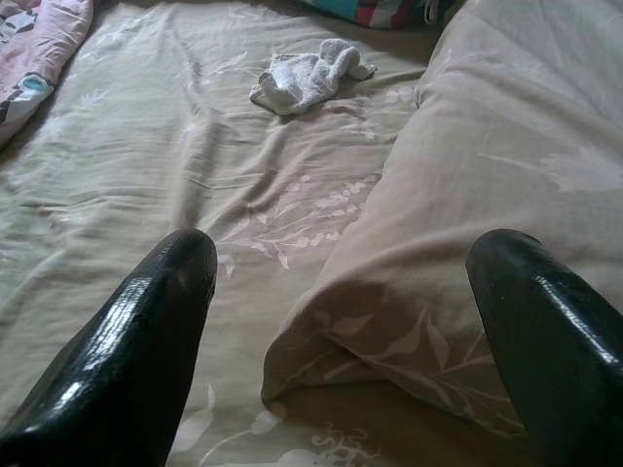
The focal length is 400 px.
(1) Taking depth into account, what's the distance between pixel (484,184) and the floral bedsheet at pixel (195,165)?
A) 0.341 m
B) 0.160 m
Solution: A) 0.341 m
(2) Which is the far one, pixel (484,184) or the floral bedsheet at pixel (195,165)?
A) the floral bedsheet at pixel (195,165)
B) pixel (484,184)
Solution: A) the floral bedsheet at pixel (195,165)
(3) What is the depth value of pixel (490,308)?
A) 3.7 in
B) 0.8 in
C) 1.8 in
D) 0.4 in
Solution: A) 3.7 in
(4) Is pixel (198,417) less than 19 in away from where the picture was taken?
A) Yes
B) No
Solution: A) Yes
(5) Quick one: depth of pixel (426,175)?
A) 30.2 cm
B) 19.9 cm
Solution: A) 30.2 cm
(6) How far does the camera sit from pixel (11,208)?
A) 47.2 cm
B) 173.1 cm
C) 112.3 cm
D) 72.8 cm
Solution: A) 47.2 cm
